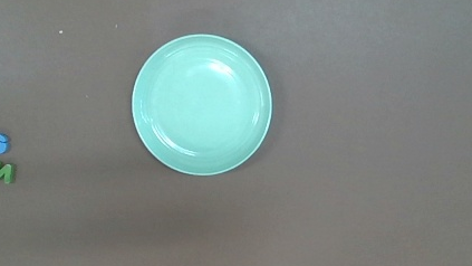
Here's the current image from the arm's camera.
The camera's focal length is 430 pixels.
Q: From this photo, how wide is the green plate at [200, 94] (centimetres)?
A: 19.7 centimetres.
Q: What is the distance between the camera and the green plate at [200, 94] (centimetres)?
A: 62.7 centimetres.
